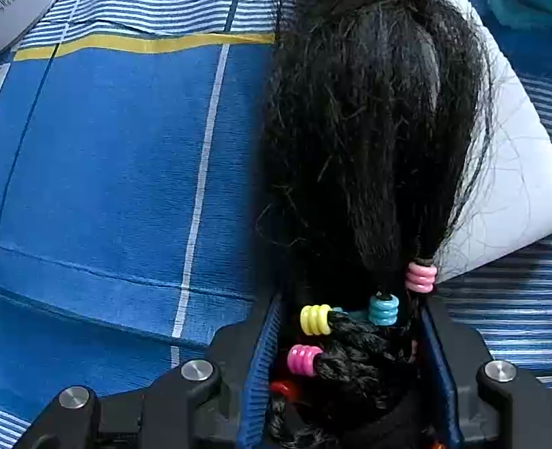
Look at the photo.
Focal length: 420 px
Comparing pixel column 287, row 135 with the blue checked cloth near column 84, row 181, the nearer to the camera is pixel column 287, row 135.
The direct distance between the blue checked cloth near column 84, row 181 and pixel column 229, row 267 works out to seven centimetres.
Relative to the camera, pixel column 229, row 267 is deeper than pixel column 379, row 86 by four centimetres.
